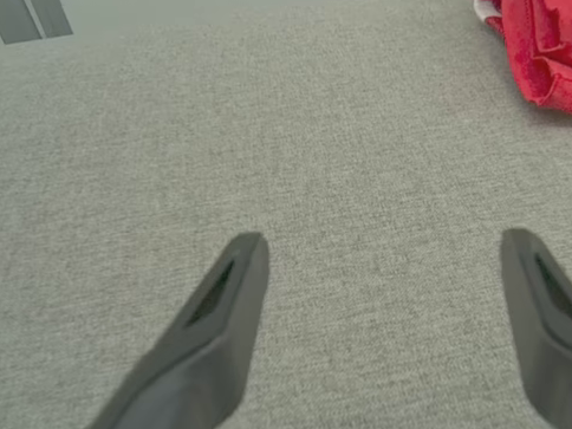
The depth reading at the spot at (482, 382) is 15.6 cm.
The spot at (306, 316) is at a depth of 18.1 cm.
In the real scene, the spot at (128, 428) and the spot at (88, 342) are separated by 12.3 cm, point to point.
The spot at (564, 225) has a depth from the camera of 19.3 cm.
